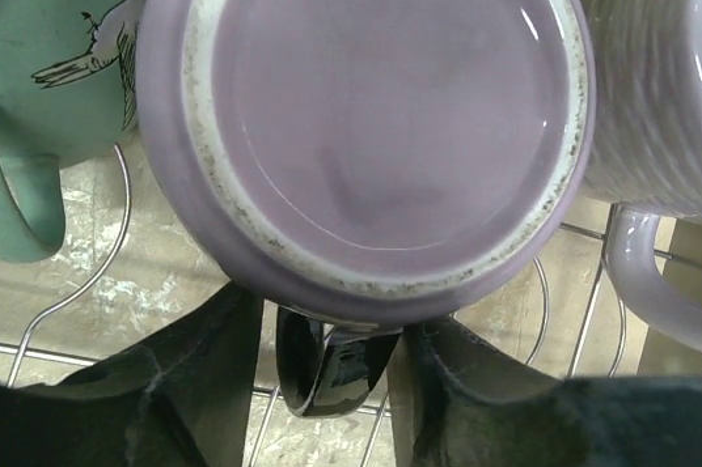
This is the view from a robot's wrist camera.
If someone blew on the handle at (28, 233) from the side facing the middle of the photo, which way would it drift in the image, right or left? -> left
If the image were rotated 180 degrees in its own plane, which side of the cup would the handle be on, left or right? -> right
